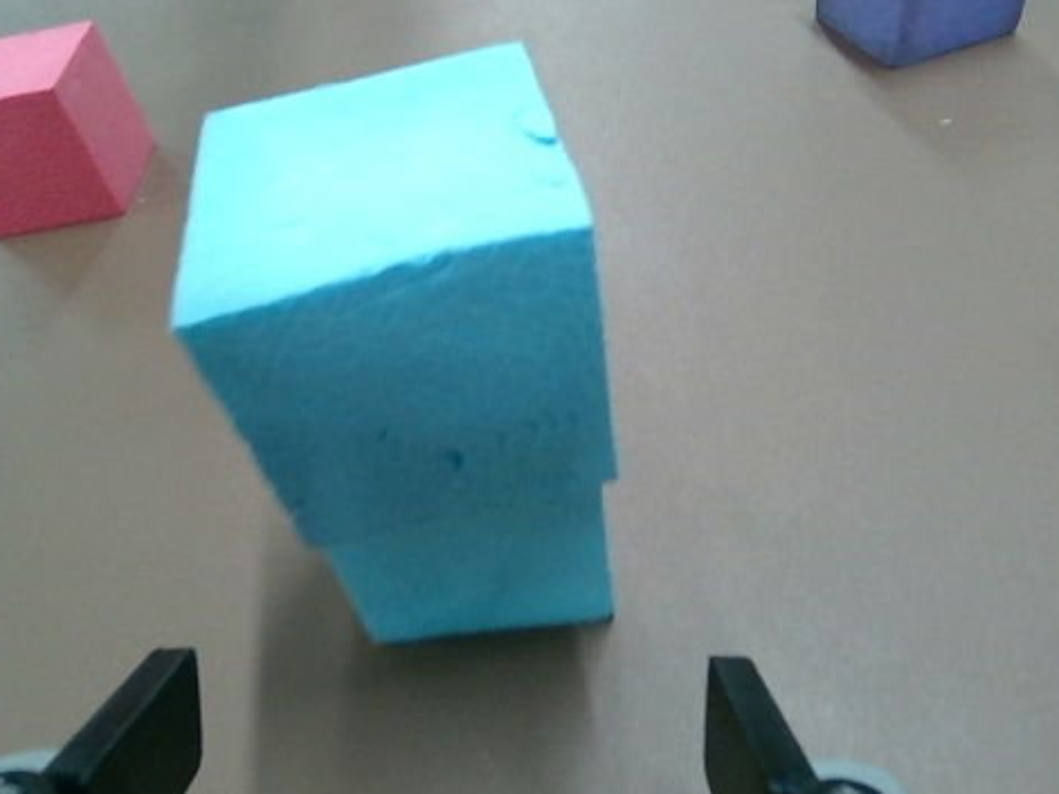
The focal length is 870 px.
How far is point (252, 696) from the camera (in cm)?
20.7
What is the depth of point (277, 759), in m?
0.196
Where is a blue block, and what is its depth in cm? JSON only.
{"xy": [390, 313], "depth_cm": 12.8}
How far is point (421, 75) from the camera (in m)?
0.158
